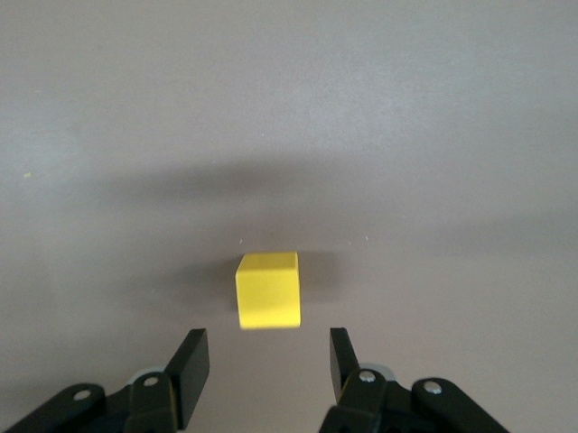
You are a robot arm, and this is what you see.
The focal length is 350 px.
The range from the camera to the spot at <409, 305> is 328 mm.
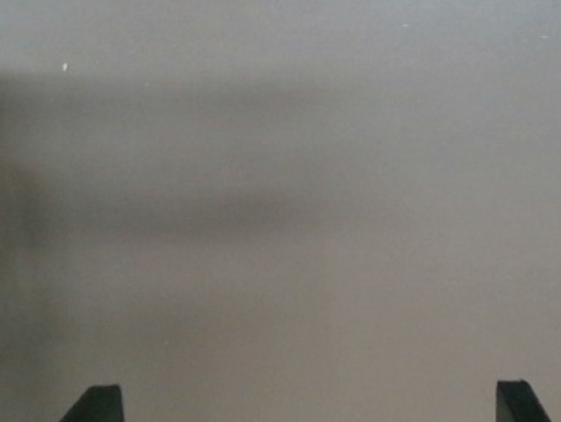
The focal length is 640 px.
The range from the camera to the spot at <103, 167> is 570 mm.
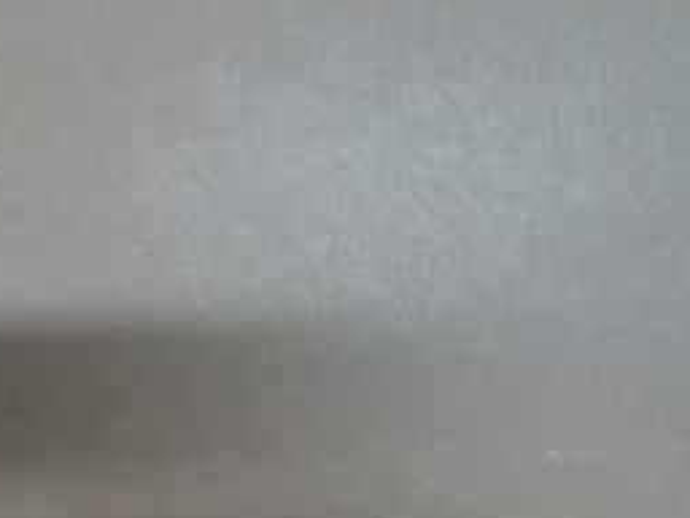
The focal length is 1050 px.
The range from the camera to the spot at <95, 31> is 199 mm.
